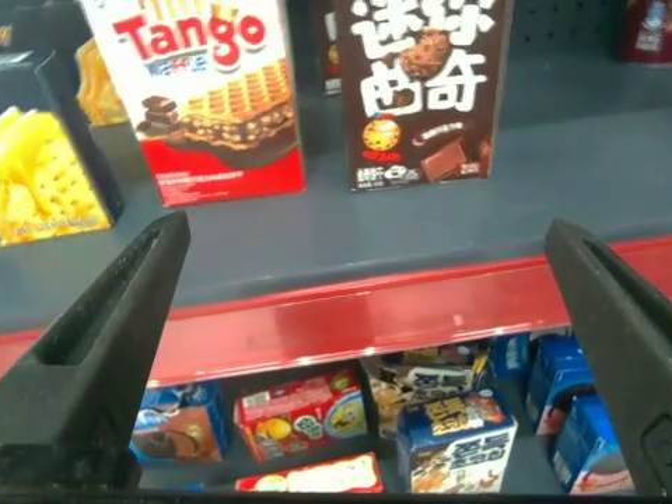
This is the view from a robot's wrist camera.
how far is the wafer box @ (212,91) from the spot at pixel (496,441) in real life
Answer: A straight line from the spot at pixel (496,441) to the wafer box @ (212,91) would be 414 mm long.
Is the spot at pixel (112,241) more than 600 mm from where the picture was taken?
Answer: nope
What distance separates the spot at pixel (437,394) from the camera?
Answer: The spot at pixel (437,394) sits 523 mm from the camera.
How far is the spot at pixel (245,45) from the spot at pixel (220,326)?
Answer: A string stretched from the spot at pixel (245,45) to the spot at pixel (220,326) would measure 151 mm.
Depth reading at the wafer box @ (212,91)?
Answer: The distance between the lens and the wafer box @ (212,91) is 262 mm.
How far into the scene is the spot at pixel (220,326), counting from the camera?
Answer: The camera is separated from the spot at pixel (220,326) by 240 mm.
